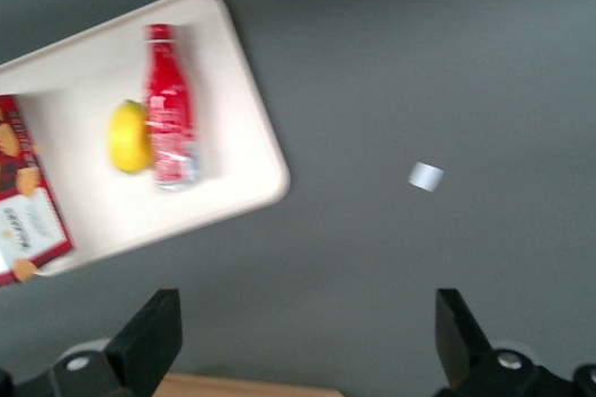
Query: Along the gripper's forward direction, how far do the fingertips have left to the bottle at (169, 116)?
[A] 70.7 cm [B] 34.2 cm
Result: [B] 34.2 cm
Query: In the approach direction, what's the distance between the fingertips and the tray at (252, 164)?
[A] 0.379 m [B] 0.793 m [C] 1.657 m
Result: [A] 0.379 m
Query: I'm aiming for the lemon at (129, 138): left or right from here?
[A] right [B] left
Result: [B] left
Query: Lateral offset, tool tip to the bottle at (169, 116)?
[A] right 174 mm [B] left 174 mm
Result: [B] left 174 mm
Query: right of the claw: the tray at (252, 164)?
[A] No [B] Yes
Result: [A] No
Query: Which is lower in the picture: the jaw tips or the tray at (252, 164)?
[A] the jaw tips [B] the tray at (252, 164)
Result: [A] the jaw tips
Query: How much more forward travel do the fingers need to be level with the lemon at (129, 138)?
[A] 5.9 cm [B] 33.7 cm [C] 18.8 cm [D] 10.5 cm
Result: [B] 33.7 cm
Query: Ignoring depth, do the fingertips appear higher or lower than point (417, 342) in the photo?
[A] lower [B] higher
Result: [B] higher
